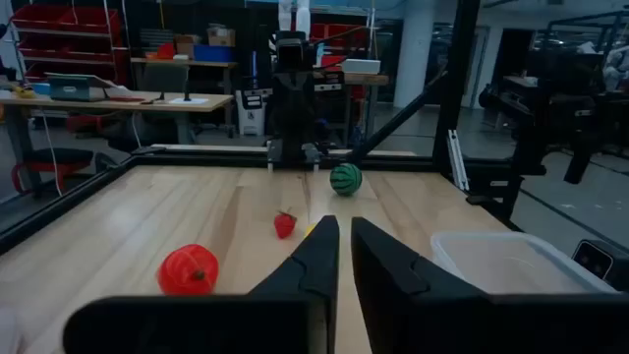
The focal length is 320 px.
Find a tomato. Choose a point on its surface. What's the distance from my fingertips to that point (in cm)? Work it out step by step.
Where the fingertips would meet: at (346, 236), depth ≈ 11.0 cm
Tomato: at (189, 269), depth ≈ 31.8 cm
Forward = object depth - fingertip depth = 31.8 - 11.0 = 20.8 cm
Right of the fingertips ≈ -13.8 cm
Down from the fingertips ≈ 7.1 cm
Straight-line distance = √(forward² + right² + down²) = √(20.8² + (-13.8)² + 7.1²) = 26.0 cm
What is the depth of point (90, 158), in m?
2.273
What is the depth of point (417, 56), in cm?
451.6
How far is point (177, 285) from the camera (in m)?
0.311
